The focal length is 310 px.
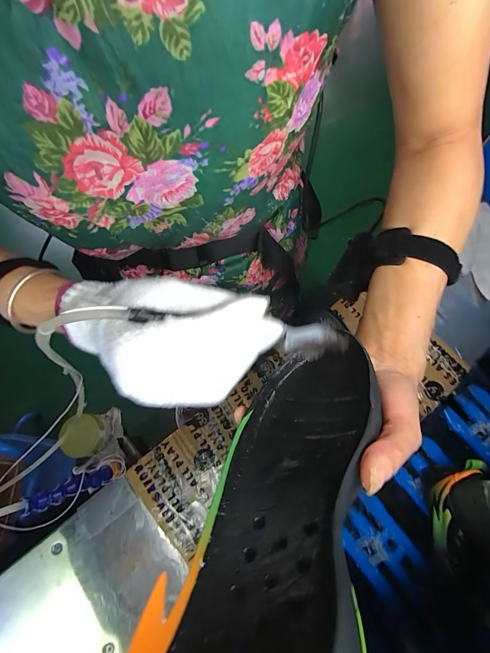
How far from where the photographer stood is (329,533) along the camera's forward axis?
14.5 centimetres

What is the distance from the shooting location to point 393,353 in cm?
24.9

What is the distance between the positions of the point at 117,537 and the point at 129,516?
0.034 m

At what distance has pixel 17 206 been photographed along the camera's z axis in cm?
19.0

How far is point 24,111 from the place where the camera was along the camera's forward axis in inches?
5.55

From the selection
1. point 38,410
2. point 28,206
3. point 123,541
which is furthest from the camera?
point 38,410

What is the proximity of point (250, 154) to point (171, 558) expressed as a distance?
0.557m

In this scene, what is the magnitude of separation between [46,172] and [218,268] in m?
0.195

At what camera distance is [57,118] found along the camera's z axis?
144 millimetres

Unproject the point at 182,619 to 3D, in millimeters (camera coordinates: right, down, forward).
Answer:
(-27, 128, 140)

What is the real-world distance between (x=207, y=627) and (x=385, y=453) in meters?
0.116

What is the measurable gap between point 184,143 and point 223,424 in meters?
0.453

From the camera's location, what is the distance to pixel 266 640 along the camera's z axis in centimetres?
12.8

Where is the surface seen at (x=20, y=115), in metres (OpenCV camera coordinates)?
(-0.103, -0.097, 0.142)

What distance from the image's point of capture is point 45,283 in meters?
0.256

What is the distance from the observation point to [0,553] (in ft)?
2.325

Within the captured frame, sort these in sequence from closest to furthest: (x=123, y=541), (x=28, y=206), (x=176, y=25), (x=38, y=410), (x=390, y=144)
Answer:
(x=176, y=25)
(x=28, y=206)
(x=390, y=144)
(x=123, y=541)
(x=38, y=410)

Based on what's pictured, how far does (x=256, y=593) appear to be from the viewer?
144 millimetres

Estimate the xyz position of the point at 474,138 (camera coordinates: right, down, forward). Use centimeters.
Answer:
(19.7, -16.2, 26.8)

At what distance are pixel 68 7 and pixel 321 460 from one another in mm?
246

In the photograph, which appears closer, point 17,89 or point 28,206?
point 17,89

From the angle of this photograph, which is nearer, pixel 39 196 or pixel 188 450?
pixel 39 196
